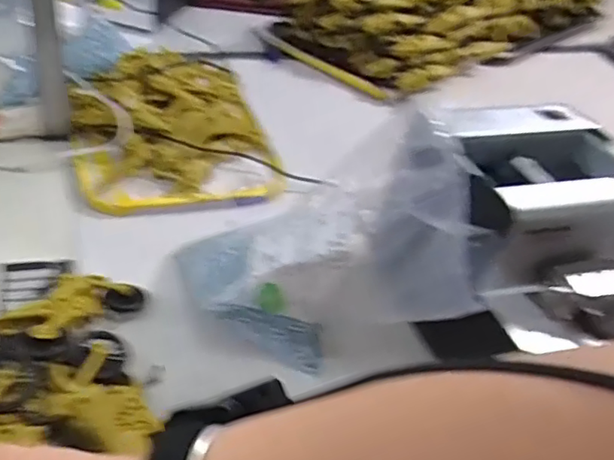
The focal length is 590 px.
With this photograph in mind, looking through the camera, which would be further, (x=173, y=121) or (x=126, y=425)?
(x=173, y=121)

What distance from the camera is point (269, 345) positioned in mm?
424

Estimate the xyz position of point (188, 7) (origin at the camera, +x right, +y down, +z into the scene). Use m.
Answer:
(-0.187, -0.351, 0.908)

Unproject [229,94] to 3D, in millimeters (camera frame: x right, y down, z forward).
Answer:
(-89, -153, 661)

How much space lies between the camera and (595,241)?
42.9 centimetres

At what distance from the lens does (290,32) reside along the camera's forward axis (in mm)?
836

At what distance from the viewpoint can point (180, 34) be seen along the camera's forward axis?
795 millimetres

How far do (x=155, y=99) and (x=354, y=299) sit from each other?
31.8 centimetres

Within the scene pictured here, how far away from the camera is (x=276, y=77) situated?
810 mm

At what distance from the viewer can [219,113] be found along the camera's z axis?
62.7cm

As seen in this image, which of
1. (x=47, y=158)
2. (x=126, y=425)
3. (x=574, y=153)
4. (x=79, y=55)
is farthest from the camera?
(x=79, y=55)

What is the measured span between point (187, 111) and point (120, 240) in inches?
6.68

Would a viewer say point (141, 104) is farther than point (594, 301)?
Yes

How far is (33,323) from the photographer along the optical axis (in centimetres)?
37.3

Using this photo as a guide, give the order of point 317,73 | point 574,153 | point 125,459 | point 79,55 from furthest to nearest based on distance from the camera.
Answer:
1. point 317,73
2. point 79,55
3. point 574,153
4. point 125,459

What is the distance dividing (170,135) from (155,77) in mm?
86

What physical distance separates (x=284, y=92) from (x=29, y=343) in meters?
0.550

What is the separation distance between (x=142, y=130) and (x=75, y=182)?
0.087 metres

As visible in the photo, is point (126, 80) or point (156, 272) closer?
point (156, 272)

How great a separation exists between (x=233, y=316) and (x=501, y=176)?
0.215m

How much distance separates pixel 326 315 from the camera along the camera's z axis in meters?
0.441

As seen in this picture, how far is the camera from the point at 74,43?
63.8 cm

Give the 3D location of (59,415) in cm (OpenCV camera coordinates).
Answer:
(-14.7, 11.1, 32.9)
